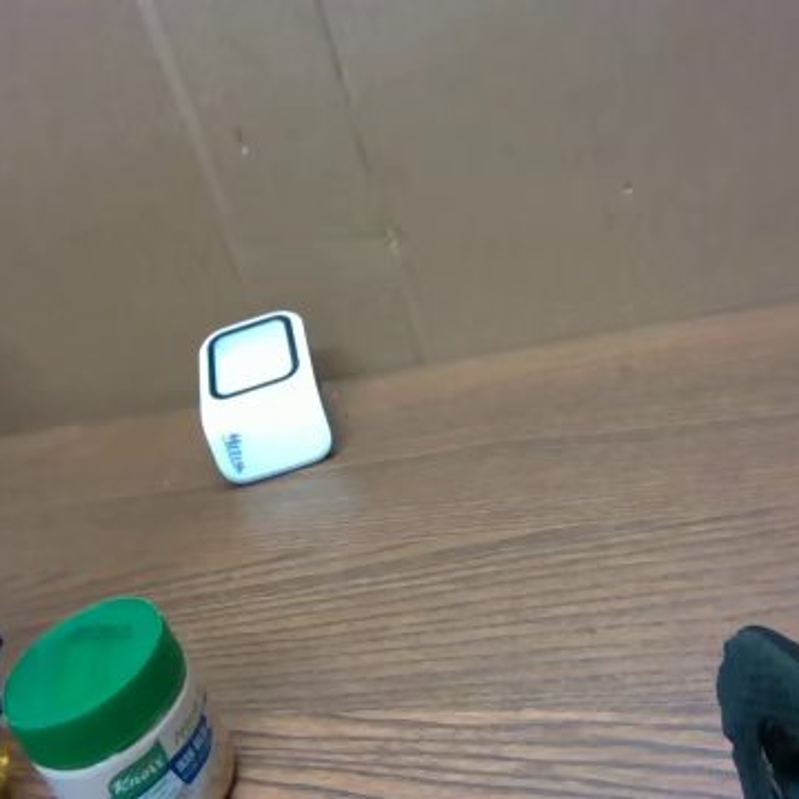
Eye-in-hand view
> State the lateral offset of the jar @ (120,733) with respect to the gripper tips. I need it in centimetres. Round it. Answer in a sentence.
The left/right gap between the gripper fingers and the jar @ (120,733) measures 9 centimetres left.
> How far forward until the jaws are level with the jar @ (120,733), in centimetres? Round it. Answer in a sentence.
The jar @ (120,733) lies ahead of the gripper tips, along the gripper axis, by 11 centimetres.
> Looking through the gripper camera, what's the vertical distance between the gripper's aim line and the jar @ (120,733), in centimetres? Round it. Answer in a sentence.
For the arm to point straight at the jar @ (120,733), its up/down shift in the gripper's own frame is 15 centimetres down.
